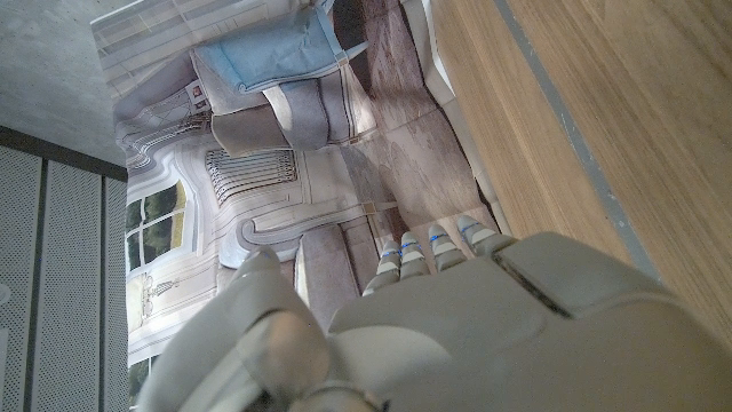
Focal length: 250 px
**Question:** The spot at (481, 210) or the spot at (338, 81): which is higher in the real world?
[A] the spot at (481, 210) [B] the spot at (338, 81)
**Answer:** B

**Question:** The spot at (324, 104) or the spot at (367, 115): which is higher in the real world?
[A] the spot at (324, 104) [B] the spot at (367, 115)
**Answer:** A

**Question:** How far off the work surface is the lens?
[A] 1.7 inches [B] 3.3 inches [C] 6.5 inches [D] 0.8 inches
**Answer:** C

